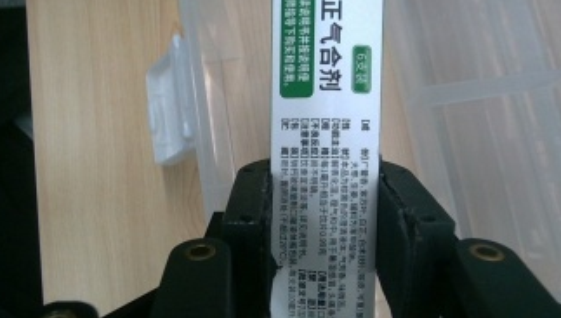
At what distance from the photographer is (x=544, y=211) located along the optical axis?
0.962 ft

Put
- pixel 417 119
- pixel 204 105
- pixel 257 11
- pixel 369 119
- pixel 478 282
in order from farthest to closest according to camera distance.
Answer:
1. pixel 257 11
2. pixel 417 119
3. pixel 204 105
4. pixel 369 119
5. pixel 478 282

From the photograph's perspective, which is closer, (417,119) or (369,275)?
(369,275)

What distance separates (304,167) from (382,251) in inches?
1.09

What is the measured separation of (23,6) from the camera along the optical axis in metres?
0.416

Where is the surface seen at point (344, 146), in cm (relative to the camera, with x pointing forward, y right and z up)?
(9.4, 1.6, 0.3)

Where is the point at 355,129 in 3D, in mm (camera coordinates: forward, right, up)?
(94, 19, 7)

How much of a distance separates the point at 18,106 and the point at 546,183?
0.486 m

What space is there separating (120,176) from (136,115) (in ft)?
0.169

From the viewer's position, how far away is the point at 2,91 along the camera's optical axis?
15.14 inches

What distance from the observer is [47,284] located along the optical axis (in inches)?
11.38

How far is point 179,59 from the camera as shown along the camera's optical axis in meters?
0.214

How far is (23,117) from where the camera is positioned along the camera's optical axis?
1.278 ft

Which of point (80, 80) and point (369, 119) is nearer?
point (369, 119)

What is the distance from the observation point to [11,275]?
1.154ft

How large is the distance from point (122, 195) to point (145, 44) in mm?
129

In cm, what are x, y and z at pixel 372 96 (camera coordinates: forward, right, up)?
(9.4, 2.3, 1.6)

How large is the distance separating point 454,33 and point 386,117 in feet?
0.317

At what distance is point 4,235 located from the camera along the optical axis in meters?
0.359

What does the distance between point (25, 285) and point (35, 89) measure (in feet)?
0.593

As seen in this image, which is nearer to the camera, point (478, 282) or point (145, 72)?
point (478, 282)

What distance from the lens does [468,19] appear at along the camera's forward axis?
0.324 meters

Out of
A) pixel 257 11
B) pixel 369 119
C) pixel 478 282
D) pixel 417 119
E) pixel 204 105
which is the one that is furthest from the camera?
pixel 257 11
